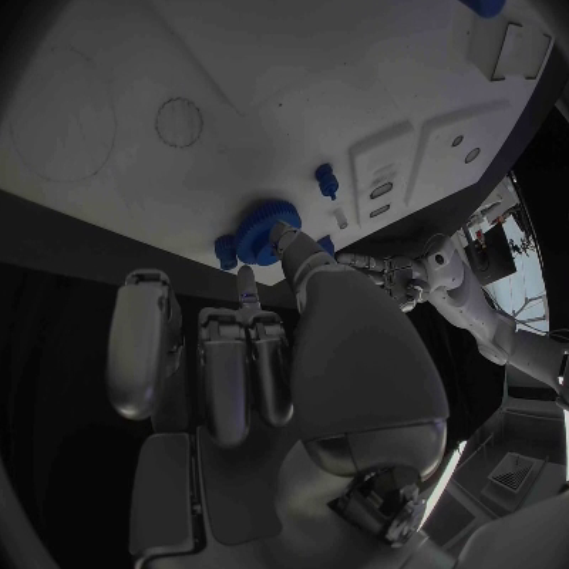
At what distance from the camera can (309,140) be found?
107 millimetres

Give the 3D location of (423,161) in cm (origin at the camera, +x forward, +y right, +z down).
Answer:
(13.4, 12.6, -9.2)

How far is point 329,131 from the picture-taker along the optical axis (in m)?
0.10

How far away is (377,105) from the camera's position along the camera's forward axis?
91 mm

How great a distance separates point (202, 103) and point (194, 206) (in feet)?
0.21

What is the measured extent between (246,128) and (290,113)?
0.081ft

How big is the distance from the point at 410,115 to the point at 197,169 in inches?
5.81

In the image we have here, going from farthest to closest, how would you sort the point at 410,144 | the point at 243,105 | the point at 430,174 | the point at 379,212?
the point at 379,212 → the point at 430,174 → the point at 410,144 → the point at 243,105

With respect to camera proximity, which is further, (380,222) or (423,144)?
(380,222)

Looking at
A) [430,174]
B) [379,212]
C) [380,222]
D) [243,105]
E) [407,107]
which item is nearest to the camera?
[243,105]

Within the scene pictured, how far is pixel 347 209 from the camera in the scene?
0.19 meters

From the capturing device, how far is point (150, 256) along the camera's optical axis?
5.92 inches

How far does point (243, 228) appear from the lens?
0.482 feet

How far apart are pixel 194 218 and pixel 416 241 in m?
0.47

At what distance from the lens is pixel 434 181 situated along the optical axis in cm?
16.9

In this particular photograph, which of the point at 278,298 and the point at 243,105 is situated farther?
the point at 278,298

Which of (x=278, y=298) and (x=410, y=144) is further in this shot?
(x=278, y=298)

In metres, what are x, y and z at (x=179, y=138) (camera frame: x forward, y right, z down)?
(0.080, -0.054, -0.060)

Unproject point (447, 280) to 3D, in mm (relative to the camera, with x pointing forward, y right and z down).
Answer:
(299, 327, -7)

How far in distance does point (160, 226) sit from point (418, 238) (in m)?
0.49

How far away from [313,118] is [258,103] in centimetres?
4.1

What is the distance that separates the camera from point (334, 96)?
83 mm

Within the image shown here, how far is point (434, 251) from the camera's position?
0.961 ft
